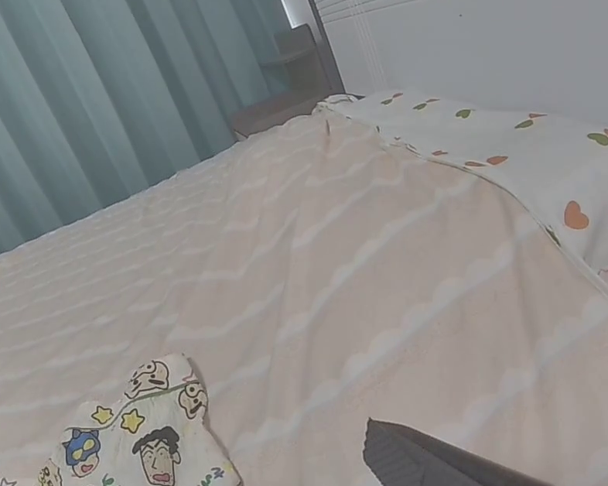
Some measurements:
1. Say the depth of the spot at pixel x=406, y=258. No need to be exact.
Looks like 331mm.
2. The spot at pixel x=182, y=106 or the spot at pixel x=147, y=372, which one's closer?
I'd say the spot at pixel x=147, y=372.
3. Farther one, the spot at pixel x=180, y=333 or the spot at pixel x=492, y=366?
The spot at pixel x=180, y=333.
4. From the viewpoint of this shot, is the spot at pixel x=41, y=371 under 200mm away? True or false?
False.
